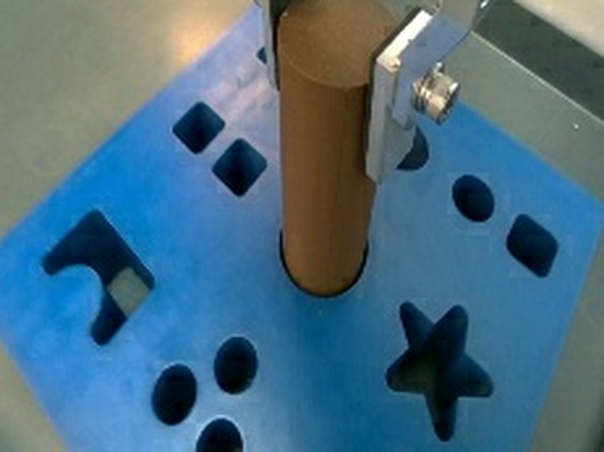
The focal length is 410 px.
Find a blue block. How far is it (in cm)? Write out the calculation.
Position in the image: (312, 403)
Endpoints: (46, 202), (533, 427)
Size in pixels = √((533 − 46)² + (427 − 202)²) = 536 px
True size ≈ 23.9 cm
Distance = focal length × true size ÷ size in pixels = 410 × 23.9 ÷ 536 = 18.3 cm
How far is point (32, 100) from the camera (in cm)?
30.0
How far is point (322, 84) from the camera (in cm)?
11.6
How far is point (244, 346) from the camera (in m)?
0.183
